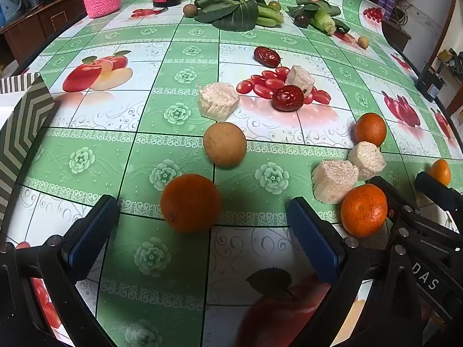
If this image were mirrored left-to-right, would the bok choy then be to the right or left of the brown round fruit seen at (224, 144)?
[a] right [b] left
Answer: [b]
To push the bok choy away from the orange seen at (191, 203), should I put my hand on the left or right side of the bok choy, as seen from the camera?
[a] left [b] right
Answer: [a]
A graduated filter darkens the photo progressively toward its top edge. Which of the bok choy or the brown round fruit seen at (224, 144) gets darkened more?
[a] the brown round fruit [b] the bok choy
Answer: [b]
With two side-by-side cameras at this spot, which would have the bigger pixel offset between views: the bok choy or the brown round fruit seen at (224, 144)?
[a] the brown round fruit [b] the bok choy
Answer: [a]
